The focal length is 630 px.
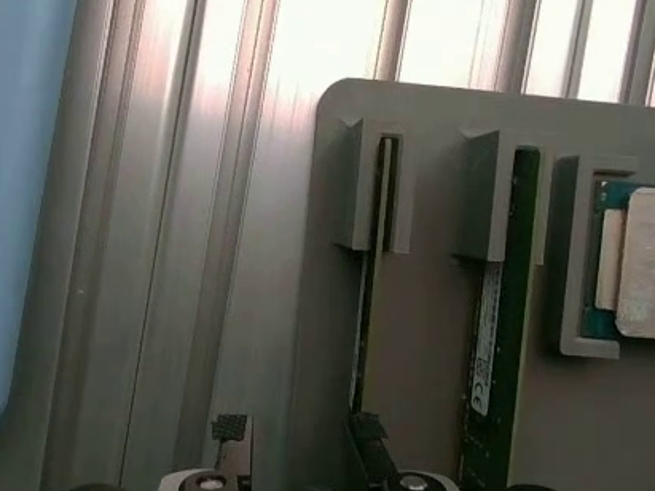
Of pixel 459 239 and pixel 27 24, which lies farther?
pixel 459 239

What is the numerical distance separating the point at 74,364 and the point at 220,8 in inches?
4.61

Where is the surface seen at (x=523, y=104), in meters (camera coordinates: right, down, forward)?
(0.058, -0.042, 0.194)

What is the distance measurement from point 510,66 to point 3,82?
14.7 centimetres

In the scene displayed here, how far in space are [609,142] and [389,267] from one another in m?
0.077

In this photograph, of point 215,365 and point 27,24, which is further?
point 215,365

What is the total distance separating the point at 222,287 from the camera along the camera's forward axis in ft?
0.627

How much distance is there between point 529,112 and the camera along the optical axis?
19.4cm

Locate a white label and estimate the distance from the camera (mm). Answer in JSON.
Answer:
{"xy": [486, 322], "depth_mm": 182}

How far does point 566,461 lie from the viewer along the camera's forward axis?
0.199 metres

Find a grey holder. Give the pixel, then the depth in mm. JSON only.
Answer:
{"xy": [423, 380], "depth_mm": 192}

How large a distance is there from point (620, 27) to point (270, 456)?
0.172 metres

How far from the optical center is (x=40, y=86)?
14.7 centimetres

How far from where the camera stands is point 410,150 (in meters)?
0.165

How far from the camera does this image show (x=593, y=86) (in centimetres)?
20.2

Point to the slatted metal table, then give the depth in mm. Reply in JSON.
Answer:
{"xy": [233, 126], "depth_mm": 189}

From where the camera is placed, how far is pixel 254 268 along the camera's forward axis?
0.190 m

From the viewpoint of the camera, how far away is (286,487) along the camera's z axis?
192 millimetres

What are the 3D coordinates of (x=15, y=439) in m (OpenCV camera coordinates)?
(-0.095, 0.059, 0.184)

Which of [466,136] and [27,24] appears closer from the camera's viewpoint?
[27,24]
